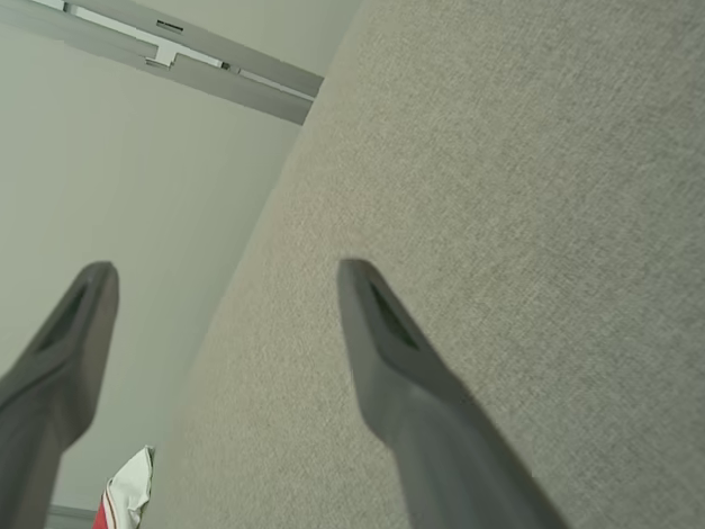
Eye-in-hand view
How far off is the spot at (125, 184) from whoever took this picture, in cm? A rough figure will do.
About 77 centimetres.

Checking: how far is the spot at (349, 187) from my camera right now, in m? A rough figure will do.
The depth is 0.35 metres.

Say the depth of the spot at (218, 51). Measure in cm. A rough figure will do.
72 centimetres from the camera.

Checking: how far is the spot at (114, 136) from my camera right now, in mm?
Its depth is about 729 millimetres.

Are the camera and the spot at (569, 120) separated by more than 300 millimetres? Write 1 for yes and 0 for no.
0

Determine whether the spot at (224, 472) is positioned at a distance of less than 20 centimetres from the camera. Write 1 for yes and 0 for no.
0

